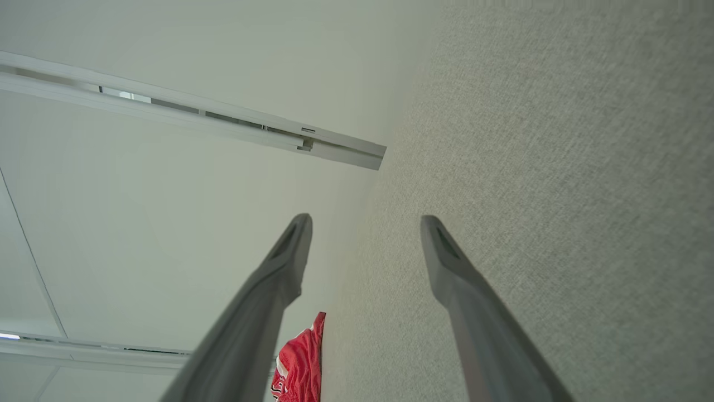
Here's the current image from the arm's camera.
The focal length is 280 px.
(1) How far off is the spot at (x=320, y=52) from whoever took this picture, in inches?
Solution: approximately 24.5 in
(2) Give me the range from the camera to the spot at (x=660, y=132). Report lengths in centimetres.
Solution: approximately 10.2 cm
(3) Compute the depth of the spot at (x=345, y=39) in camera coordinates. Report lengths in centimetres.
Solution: approximately 61.3 cm
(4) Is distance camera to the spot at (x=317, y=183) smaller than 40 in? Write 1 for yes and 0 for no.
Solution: 1
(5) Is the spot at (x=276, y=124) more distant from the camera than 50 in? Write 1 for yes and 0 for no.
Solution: 0
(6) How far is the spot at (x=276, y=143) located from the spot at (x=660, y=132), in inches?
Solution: approximately 28.1 in
